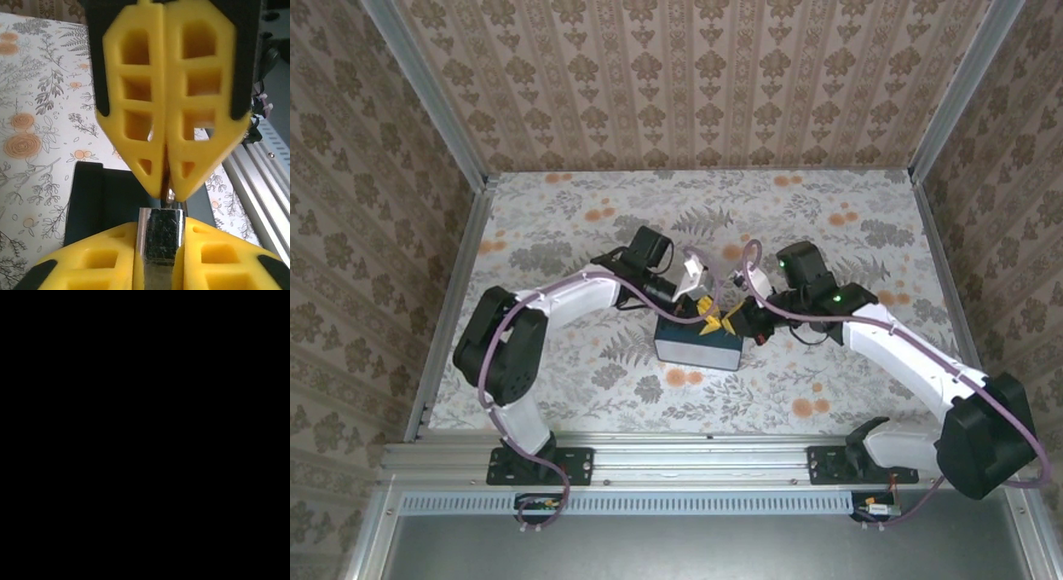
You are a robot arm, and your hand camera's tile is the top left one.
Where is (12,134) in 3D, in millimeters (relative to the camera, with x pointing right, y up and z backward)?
(-159, 13, -285)

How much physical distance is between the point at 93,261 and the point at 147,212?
0.02 meters

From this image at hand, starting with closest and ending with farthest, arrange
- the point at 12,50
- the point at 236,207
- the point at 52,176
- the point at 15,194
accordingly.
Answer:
the point at 15,194 < the point at 52,176 < the point at 236,207 < the point at 12,50

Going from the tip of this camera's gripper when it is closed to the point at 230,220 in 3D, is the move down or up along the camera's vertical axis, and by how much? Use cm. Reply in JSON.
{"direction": "down", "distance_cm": 5.4}

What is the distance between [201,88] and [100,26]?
37 millimetres

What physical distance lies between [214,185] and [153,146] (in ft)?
0.80

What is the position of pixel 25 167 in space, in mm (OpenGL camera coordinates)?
(-131, -24, -260)

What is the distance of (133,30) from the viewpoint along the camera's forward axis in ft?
0.23

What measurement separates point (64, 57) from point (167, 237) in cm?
41.6

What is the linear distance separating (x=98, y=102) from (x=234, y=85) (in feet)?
0.14

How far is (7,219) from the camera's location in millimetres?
221

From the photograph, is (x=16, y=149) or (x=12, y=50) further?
(x=12, y=50)

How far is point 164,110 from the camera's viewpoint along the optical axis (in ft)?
0.24

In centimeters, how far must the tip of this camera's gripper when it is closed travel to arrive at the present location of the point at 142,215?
2.1

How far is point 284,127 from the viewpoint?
42.4 cm

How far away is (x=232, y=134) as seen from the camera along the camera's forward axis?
0.223 ft

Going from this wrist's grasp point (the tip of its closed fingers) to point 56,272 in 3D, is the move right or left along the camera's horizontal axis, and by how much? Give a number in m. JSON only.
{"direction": "left", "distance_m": 0.027}

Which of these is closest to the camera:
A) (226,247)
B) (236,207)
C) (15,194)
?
(226,247)

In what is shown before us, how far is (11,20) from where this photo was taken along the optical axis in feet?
1.50

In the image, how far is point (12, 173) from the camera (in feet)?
0.83

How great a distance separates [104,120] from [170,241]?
45mm

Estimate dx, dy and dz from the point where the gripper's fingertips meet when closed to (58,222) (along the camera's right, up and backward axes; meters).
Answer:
(-0.088, -0.040, -0.135)

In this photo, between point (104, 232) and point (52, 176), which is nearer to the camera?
point (104, 232)

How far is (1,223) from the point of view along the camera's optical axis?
0.22 meters

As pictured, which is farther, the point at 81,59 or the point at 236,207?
the point at 81,59

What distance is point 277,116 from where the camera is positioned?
44.4cm

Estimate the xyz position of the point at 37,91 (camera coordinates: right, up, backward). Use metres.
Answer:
(-0.155, 0.077, -0.343)
